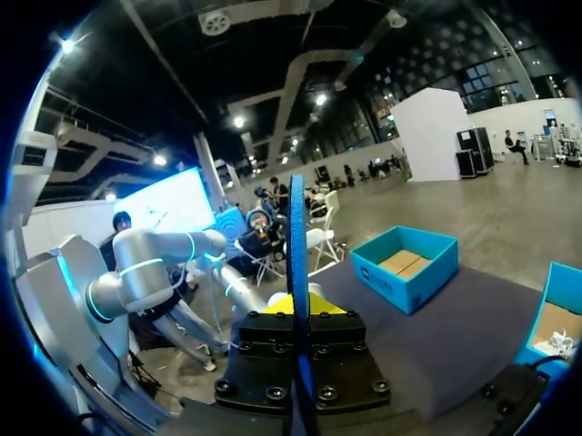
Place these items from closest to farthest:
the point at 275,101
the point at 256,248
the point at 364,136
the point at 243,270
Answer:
the point at 256,248 → the point at 243,270 → the point at 275,101 → the point at 364,136

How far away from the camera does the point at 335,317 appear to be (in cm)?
8.5

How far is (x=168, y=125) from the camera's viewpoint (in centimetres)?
403.2

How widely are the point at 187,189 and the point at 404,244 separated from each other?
1880 millimetres

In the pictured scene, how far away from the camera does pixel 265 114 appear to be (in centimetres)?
578.6

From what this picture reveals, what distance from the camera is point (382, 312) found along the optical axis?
57.2 cm

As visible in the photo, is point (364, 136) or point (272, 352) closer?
point (272, 352)

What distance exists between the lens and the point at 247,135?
20.485ft

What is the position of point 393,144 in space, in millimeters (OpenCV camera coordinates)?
(3375, -2962, 6232)

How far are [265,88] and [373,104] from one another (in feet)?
13.106

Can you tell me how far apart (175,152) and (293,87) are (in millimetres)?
4327

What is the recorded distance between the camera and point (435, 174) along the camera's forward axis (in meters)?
4.801

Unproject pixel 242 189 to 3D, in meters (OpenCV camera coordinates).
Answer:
(-2.116, -1.172, 6.303)

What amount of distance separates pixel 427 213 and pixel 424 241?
291.2cm

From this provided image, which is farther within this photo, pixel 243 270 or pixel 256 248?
pixel 243 270

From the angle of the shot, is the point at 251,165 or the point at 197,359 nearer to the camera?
the point at 197,359

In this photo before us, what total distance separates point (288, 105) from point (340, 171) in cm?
303.7

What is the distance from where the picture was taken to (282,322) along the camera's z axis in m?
0.081

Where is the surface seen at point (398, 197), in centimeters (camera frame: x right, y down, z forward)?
(253.0, -68.8, 463.6)

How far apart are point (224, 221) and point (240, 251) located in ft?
1.978

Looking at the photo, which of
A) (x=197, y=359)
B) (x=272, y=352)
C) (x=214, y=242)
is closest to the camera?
(x=272, y=352)

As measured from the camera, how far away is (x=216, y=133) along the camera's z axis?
5.485 m

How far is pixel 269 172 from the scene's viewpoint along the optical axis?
6.433m
